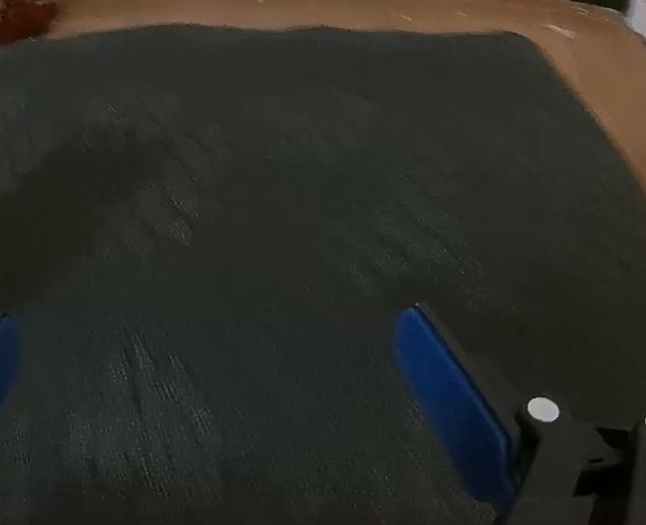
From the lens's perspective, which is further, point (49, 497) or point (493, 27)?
point (493, 27)

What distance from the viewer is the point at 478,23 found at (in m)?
1.244

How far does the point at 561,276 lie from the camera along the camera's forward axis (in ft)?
0.919

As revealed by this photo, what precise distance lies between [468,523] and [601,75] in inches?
52.80

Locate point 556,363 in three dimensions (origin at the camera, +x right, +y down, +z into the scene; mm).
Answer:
(139, 63, 249)

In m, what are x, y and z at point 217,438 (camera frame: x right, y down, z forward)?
(-0.049, 0.092, 0.226)

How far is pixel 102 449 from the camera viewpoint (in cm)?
21.7

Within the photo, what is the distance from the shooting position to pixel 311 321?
0.265 meters

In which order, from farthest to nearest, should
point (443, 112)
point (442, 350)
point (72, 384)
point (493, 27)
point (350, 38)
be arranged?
point (493, 27)
point (350, 38)
point (443, 112)
point (72, 384)
point (442, 350)

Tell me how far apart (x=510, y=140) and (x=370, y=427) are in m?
0.243

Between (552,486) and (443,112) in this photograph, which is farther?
(443,112)

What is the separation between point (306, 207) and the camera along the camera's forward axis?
0.309 metres

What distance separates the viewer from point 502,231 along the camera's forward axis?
29.9cm

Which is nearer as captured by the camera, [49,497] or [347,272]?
[49,497]

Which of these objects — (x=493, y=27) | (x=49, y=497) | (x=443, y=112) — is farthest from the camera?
(x=493, y=27)

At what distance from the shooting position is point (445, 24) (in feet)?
4.047

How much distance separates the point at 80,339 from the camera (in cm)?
25.1

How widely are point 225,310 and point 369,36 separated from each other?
0.310m

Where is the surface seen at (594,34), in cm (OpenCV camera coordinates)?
(95.3, -67.5, 124.3)

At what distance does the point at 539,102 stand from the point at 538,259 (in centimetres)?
16.9

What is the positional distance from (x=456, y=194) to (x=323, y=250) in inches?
4.08

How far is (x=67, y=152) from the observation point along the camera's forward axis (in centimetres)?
33.5

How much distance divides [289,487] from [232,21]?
134.7cm
